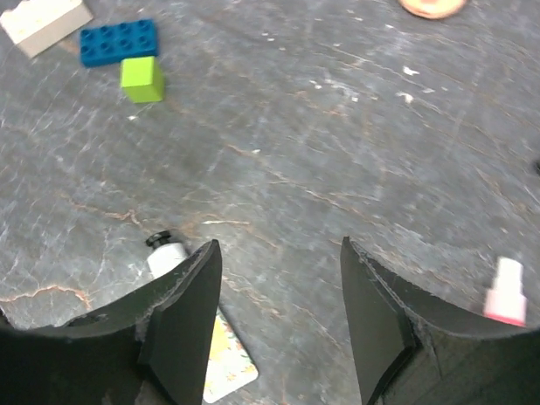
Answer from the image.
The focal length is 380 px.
- the green brick near (141, 82) - width: 1.2 inches
